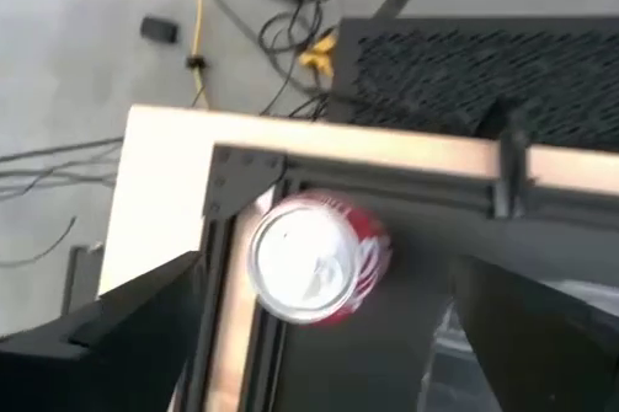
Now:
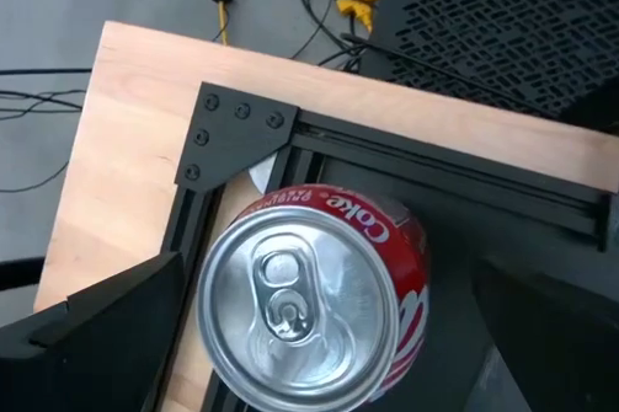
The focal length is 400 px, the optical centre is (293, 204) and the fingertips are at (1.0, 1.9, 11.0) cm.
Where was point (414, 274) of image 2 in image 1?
[367, 229]
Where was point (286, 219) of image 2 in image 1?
[292, 210]
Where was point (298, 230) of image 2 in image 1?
[300, 214]
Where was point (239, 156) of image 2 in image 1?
[247, 191]
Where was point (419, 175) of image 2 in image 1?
[374, 185]
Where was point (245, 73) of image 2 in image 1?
[245, 133]
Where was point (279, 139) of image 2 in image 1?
[275, 175]
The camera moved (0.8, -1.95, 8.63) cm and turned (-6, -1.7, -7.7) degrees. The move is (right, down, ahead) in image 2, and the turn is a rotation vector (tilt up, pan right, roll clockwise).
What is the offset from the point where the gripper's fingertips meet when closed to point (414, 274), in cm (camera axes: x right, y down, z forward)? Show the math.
In image 1: (367, 229)
Lens distortion: small
With the camera's turn undone = (367, 229) rotated by (6, 1.7, 7.7) degrees = (378, 198)
Parallax in y = 198 - 274 = -76 px
Pixels from centre = 198 - 204 = -6 px
Depth = (focal length * move down - pixels from centre * move ahead) / parallax = (400 * (-1.95) - (-6) * 8.63) / (-76) = (-780 - (-51.78)) / (-76) = -728.22 / (-76) = 9.6 cm
Right of the camera = (x - centre x) * depth / focal length = (414 - 293) * 9.6 / 400 = 2.9 cm
Down from the camera = (y - centre y) * depth / focal length = (274 - 204) * 9.6 / 400 = 1.7 cm
From the fingertips = (right, down, depth) - fingertips = (2.9, 1.7, 9.6) - (1.0, 1.9, 11.0) = (1.9, -0.2, -1.4) cm
Would the fingertips close on that exact spot? yes
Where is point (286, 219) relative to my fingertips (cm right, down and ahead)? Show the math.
In image 1: (292, 210)
Lens distortion: small
With the camera's turn undone = (292, 210) rotated by (6, 1.7, 7.7) degrees = (306, 169)
Parallax in y = 169 - 219 = -50 px
Pixels from centre = 169 - 204 = -35 px
Depth = (focal length * move down - pixels from centre * move ahead) / parallax = (400 * (-1.95) - (-35) * 8.63) / (-50) = (-780 - (-302.05)) / (-50) = -477.95 / (-50) = 9.6 cm
Right of the camera = (x - centre x) * depth / focal length = (286 - 293) * 9.6 / 400 = -0.2 cm
Down from the camera = (y - centre y) * depth / focal length = (219 - 204) * 9.6 / 400 = 0.4 cm
From the fingertips = (right, down, depth) - fingertips = (-0.2, 0.4, 9.6) - (1.0, 1.9, 11.0) = (-1.2, -1.5, -1.4) cm
Would the fingertips close on that exact spot? no
